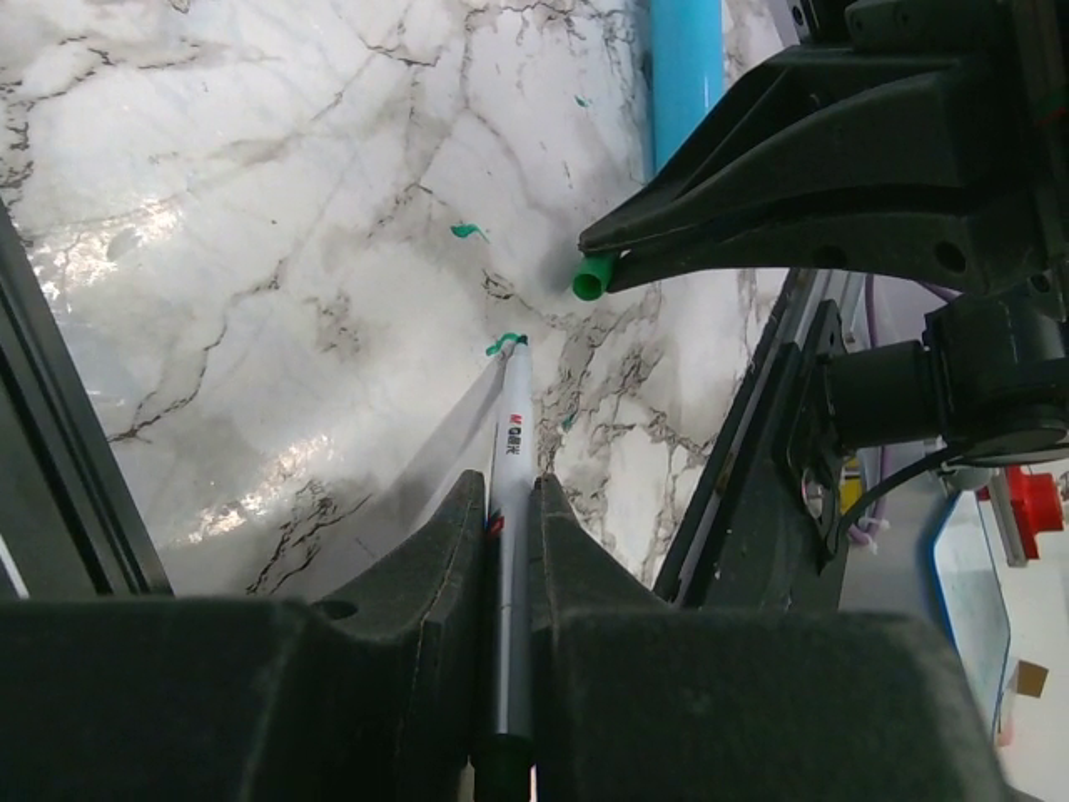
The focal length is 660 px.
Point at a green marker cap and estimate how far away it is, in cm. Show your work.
Position in the image: (592, 279)
Edge pixels: (583, 300), (602, 256)
Span in the image = √((602 - 583)² + (300 - 256)²) = 48 px
True span ≈ 1.5 cm
Depth = focal length · true span / span in the image = 660 · 1.5 / 48 = 20.6 cm
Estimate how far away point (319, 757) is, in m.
0.040
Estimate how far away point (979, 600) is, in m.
0.728
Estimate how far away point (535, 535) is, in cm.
11.0
